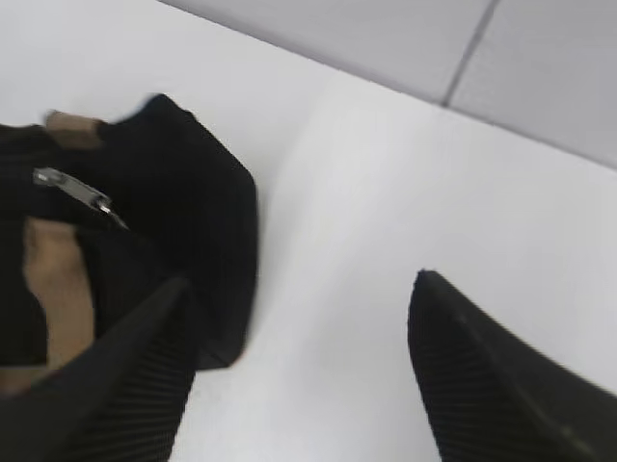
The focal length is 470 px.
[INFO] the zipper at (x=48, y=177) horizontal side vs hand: Left.
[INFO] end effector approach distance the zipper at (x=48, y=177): 10 cm.
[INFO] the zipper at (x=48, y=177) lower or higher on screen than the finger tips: Higher.
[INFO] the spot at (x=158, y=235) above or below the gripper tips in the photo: Above.
